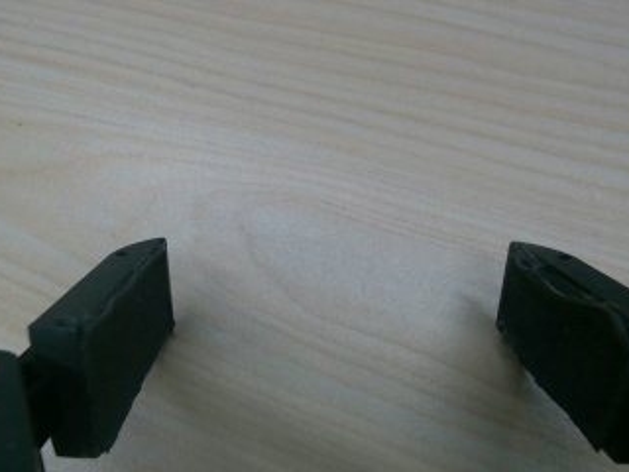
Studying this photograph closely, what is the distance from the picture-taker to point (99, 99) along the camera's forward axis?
137mm

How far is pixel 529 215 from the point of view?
0.120 meters

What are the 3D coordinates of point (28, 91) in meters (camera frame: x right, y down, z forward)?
(-0.096, -0.048, 0.138)

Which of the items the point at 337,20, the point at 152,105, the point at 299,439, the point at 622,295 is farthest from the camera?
the point at 337,20

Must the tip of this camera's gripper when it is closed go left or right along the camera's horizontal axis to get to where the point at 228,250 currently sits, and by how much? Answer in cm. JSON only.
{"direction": "left", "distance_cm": 2.6}

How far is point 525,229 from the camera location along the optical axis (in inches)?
4.63

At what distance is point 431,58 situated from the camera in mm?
150

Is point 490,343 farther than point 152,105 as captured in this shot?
No

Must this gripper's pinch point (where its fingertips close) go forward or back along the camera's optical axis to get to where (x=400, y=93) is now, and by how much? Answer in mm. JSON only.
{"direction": "forward", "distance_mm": 29}

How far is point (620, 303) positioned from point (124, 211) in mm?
112

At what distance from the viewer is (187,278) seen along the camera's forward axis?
0.108 m

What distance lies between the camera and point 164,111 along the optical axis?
135 millimetres

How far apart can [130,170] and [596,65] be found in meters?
0.158

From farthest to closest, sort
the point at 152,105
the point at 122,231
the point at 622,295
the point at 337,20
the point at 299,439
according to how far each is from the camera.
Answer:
the point at 337,20
the point at 152,105
the point at 122,231
the point at 299,439
the point at 622,295

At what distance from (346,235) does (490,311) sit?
0.040m

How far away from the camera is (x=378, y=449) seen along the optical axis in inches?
3.56

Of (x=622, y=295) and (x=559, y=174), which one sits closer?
(x=622, y=295)

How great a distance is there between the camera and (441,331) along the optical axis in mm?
103

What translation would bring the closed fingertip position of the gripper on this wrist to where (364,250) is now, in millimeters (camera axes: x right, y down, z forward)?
(9, -3, 0)

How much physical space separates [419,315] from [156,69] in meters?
0.117

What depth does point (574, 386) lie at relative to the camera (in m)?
0.070

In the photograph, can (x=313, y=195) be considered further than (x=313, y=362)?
Yes

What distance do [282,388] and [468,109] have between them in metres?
0.103

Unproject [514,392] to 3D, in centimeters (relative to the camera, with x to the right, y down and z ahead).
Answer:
(4.4, 3.5, 9.7)

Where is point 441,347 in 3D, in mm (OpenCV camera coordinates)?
(30, 26, 101)

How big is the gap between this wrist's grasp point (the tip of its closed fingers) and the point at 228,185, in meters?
0.036
